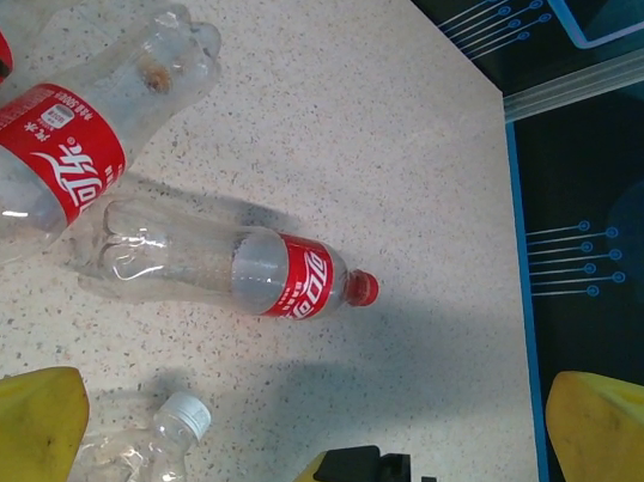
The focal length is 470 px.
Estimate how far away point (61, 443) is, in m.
0.086
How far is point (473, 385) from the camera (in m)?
0.590
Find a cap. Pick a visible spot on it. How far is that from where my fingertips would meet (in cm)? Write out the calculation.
Where the fingertips would meet: at (315, 395), depth: about 9.3 cm
Cap: at (182, 404), depth: about 27.4 cm
Forward = object depth - fingertip depth = 27.4 - 9.3 = 18.1 cm
Right of the fingertips: about -7.6 cm
Down from the fingertips: about 7.3 cm
Distance = sqrt(forward^2 + right^2 + down^2) = sqrt(18.1^2 + (-7.6)^2 + 7.3^2) = 20.9 cm
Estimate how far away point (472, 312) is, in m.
0.623
